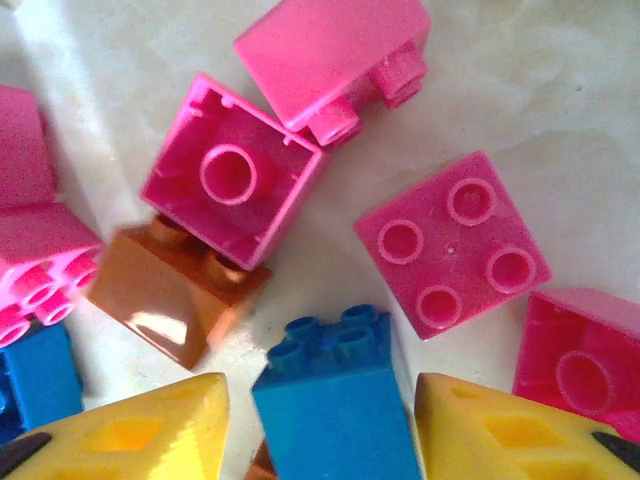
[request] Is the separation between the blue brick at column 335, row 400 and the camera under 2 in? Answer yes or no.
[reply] no
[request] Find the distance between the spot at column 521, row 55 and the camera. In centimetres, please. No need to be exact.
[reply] ~9 cm
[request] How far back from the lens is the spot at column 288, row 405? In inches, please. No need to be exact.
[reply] ~3 in
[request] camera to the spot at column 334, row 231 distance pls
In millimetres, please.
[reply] ~108 mm
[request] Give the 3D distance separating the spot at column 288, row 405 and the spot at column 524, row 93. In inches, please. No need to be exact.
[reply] ~4 in
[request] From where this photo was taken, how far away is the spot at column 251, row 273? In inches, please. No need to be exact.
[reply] ~4 in
